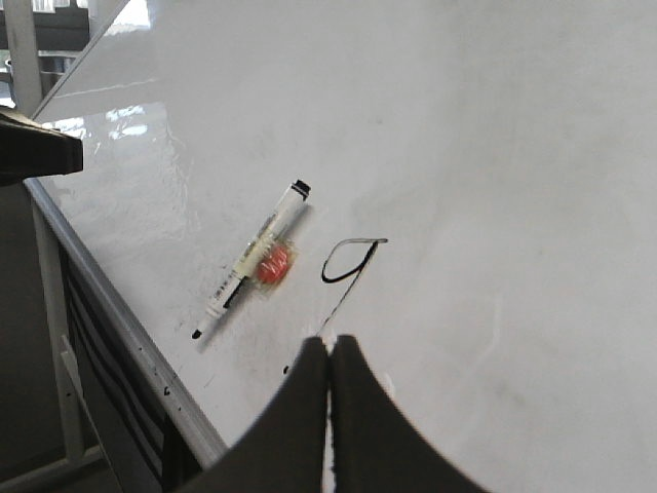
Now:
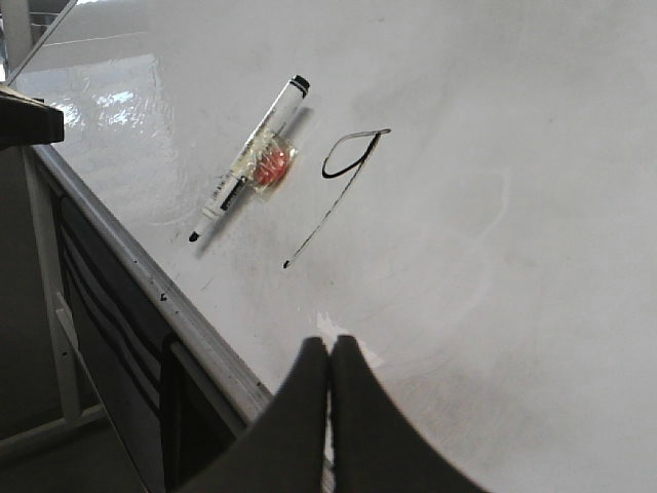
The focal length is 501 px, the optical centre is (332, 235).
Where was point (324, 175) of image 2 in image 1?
[324, 278]
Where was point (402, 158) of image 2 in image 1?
[398, 272]
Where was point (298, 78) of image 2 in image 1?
[298, 183]
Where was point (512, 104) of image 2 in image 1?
[503, 229]
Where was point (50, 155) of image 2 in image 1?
[59, 222]
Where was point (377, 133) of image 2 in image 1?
[375, 241]
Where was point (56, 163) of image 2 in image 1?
[66, 232]
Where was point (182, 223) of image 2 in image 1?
[186, 312]
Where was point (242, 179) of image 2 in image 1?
[244, 279]
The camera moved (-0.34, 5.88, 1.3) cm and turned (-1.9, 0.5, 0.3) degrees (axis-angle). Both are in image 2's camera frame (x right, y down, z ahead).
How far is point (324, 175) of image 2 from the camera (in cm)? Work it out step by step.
Same point in image 1: (324, 278)
Lens distortion: small
With the camera's turn undone = (324, 278) rotated by (1.9, -0.5, -0.3) degrees = (320, 261)
Parallax in y = 261 − 175 = 86 px
Pixels from centre = 261 − 235 = 26 px
Depth = (focal length × move down − pixels from centre × move ahead) / parallax = (501 × 5.88 − 26 × 1.3) / 86 = (2945.88 − 33.8) / 86 = 2912.08 / 86 = 33.9 cm
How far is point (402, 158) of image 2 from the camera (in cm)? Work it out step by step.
Same point in image 1: (398, 272)
Lens distortion: small
With the camera's turn undone = (398, 272) rotated by (1.9, -0.5, -0.3) degrees = (394, 255)
Parallax in y = 255 − 158 = 97 px
Pixels from centre = 255 − 235 = 20 px
Depth = (focal length × move down − pixels from centre × move ahead) / parallax = (501 × 5.88 − 20 × 1.3) / 97 = (2945.88 − 26) / 97 = 2919.88 / 97 = 30.1 cm
